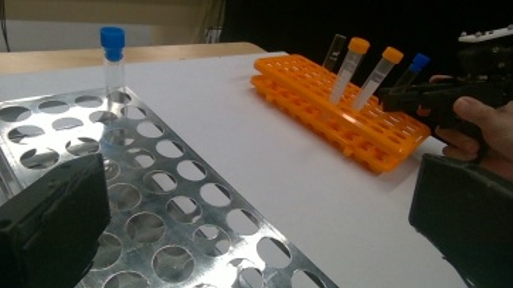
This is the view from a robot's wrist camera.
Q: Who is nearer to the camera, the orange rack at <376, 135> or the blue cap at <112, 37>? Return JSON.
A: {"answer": "blue cap"}
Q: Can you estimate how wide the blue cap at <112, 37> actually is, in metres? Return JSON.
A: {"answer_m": 0.014}
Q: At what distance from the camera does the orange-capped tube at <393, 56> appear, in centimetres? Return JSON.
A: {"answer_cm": 35.5}
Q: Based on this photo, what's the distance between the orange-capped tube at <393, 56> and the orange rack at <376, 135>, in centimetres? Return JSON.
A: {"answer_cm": 9.4}
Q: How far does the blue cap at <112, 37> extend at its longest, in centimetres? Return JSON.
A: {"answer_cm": 2.1}
